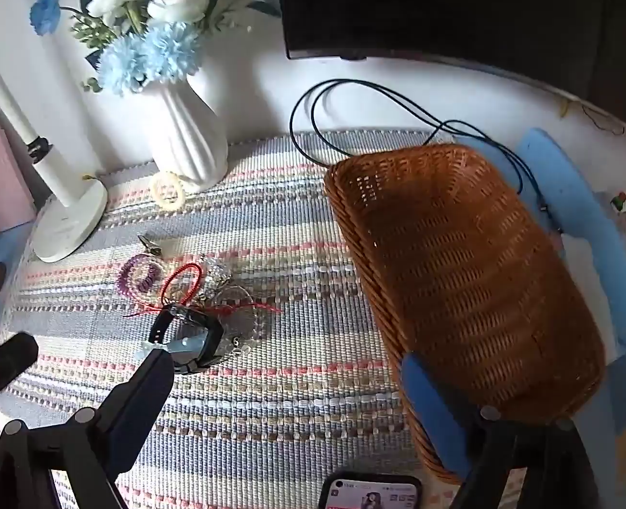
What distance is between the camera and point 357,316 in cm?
26.4

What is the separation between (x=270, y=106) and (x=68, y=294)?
1.246ft

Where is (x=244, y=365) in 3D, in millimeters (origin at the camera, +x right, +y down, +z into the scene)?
(-60, 98, 243)

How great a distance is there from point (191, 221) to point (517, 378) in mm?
392

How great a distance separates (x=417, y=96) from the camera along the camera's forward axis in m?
0.38

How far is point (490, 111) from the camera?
1.256 ft

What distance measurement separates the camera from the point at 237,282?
289mm

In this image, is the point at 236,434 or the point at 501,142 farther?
the point at 501,142

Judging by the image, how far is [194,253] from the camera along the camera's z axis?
1.023 feet

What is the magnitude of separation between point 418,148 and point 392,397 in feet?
0.81

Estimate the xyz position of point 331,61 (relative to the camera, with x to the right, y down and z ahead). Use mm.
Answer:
(30, -256, 332)

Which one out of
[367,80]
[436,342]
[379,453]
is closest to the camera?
[379,453]

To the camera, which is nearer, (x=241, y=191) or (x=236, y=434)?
(x=236, y=434)

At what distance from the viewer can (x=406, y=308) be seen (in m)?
0.25

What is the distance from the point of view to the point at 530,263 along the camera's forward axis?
234 millimetres

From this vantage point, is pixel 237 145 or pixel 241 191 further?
pixel 237 145

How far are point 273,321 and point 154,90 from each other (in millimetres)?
261

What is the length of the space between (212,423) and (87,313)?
207 millimetres

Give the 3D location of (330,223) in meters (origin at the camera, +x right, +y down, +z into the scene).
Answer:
(0.019, -0.034, 0.324)

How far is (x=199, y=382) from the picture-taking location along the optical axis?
0.23 metres

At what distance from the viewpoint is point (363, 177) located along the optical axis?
11.53 inches

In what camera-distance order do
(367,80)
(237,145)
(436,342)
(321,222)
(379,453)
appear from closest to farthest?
(379,453) < (436,342) < (321,222) < (367,80) < (237,145)

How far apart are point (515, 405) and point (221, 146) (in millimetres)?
419
